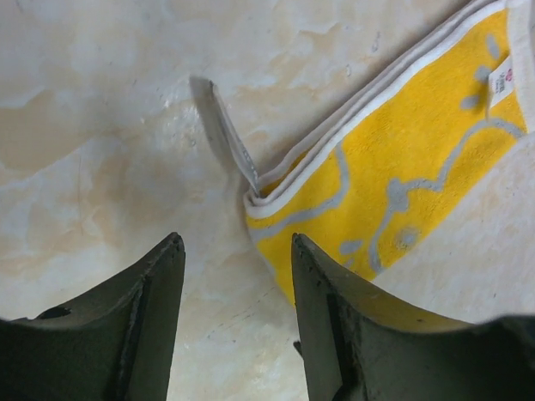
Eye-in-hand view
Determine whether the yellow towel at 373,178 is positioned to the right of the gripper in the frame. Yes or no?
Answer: yes
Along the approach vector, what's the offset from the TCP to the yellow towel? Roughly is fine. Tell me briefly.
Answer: Approx. 7 cm.
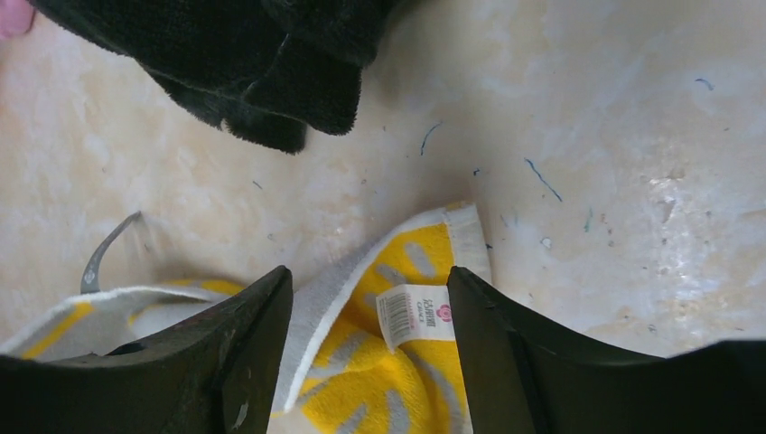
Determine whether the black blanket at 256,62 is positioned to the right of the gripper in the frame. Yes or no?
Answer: no
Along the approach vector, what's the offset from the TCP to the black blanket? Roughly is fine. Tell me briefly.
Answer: Approx. 5 cm.
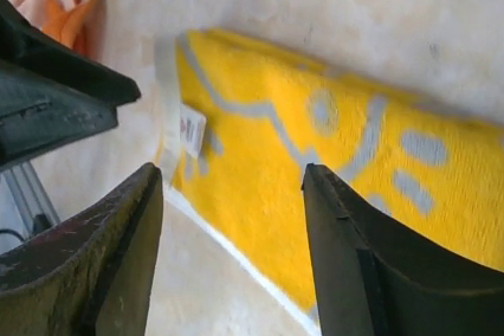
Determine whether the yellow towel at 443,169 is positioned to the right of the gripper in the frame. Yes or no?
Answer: yes
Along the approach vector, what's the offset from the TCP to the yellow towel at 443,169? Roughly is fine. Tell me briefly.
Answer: Approx. 2 cm.
